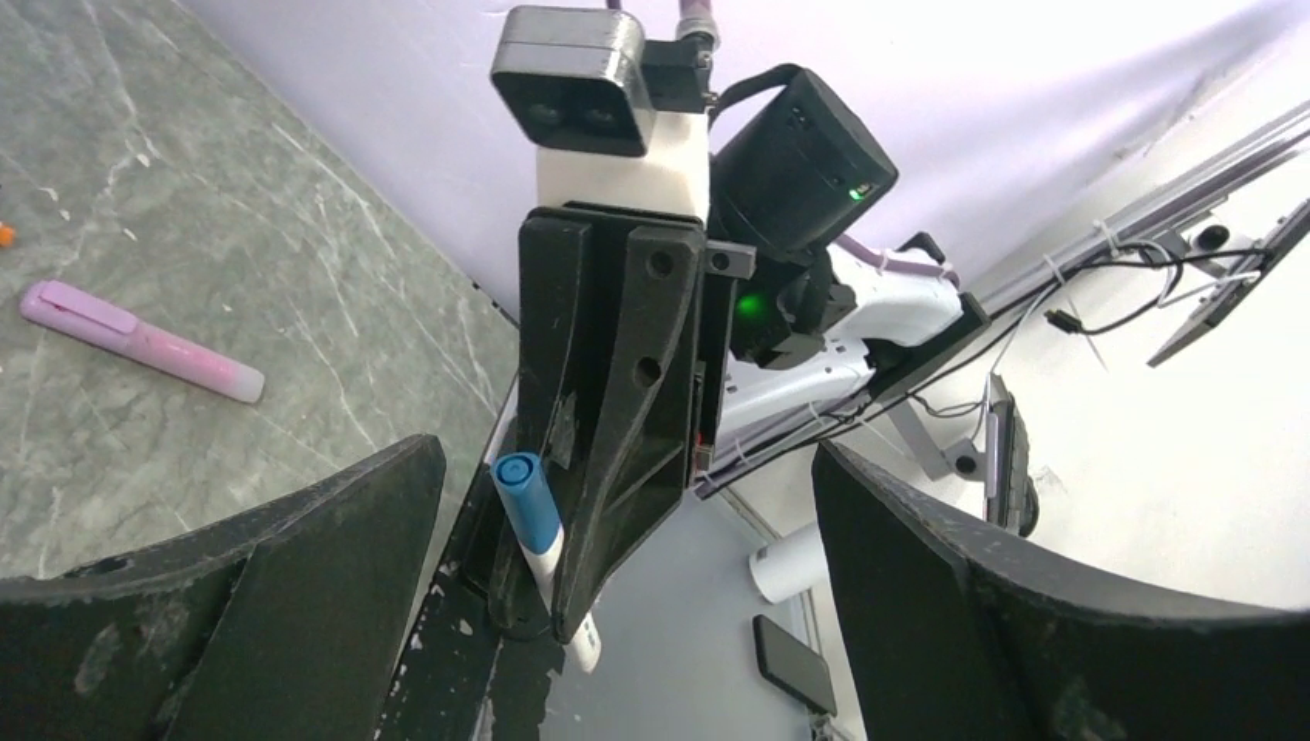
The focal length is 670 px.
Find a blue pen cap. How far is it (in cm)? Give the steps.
Pixel: (516, 471)
Opposite edges: (505, 511), (552, 495)
Size in pixels = √((552 - 505)² + (511 - 495)²) = 50 px
True size ≈ 1.2 cm
Depth = focal length × true size / size in pixels = 670 × 1.2 / 50 = 16.1 cm
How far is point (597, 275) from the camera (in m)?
0.218
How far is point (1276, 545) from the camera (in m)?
1.106
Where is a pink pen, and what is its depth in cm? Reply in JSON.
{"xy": [61, 307], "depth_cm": 33.8}
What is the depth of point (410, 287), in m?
0.618
